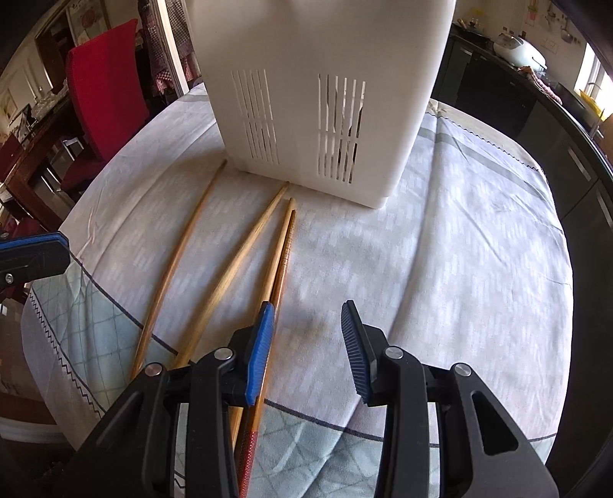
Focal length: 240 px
Is the separation between the point at (303, 390) and the camera under 5 centimetres?
nope
Estimate how far the point at (303, 390) lies from the point at (487, 310) in the physical scene. No need to be exact. Reply in plain English.
It's about 14 centimetres.
So which is further, the loose chopsticks @ (234, 260) or the point at (274, 92)? Reply in plain English.
the loose chopsticks @ (234, 260)
Is the white holder @ (326, 95) in excess of 20 centimetres from the lens?
nope
At what distance from the camera does the point at (138, 270) appear? No need to be exact. Reply in plain English.
The depth is 15 centimetres.
does the point at (226, 268) exceed 7 centimetres in distance from the camera
yep
What's the additional depth of the point at (429, 138) compared with the point at (385, 238)? No need to be exact. Reply in plain English.
6 centimetres behind.
